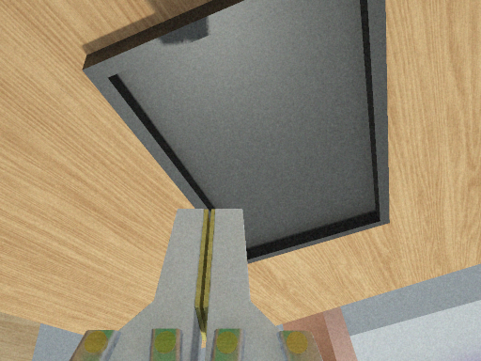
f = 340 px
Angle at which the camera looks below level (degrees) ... 40°
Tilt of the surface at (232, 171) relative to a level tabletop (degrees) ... 0°
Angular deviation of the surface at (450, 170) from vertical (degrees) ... 90°
